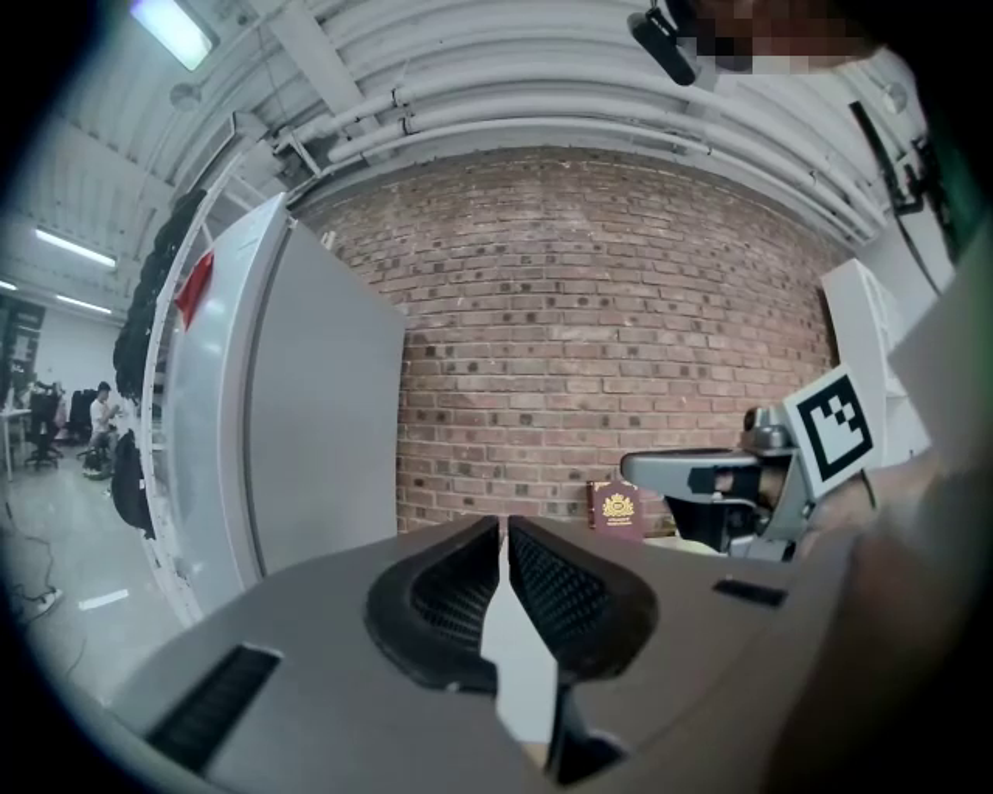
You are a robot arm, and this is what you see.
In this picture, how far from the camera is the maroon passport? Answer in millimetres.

617 millimetres

